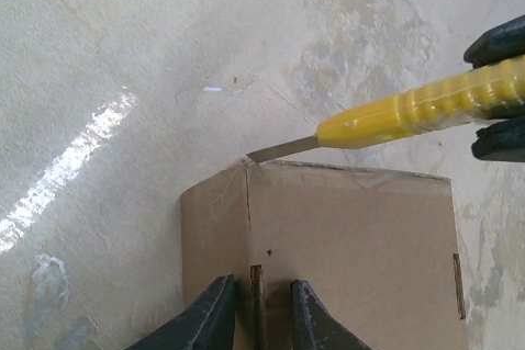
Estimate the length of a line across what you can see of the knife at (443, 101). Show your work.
Real size ≈ 1.0 cm
Endpoints: (437, 81), (451, 126)
Apparent size = sqrt((451 - 437)^2 + (126 - 81)^2) = 47 px
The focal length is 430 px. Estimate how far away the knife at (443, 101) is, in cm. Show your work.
Depth = focal length * real size / apparent size = 430 * 1.0 / 47 = 9.1 cm
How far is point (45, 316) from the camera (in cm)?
15.9
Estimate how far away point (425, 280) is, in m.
0.186
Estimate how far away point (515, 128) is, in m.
0.086
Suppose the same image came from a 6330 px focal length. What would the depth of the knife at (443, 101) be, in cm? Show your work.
Depth = focal length * real size / apparent size = 6330 * 1.0 / 47 = 134.7 cm
